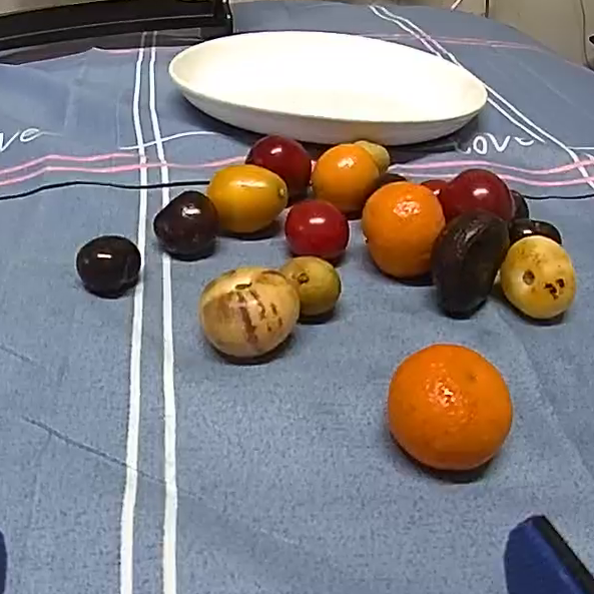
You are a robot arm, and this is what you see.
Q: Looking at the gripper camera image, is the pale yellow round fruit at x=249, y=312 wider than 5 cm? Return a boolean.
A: false
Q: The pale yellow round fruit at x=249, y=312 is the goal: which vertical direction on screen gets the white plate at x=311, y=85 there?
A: down
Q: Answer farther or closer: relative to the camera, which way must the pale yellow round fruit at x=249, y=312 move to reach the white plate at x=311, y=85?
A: farther
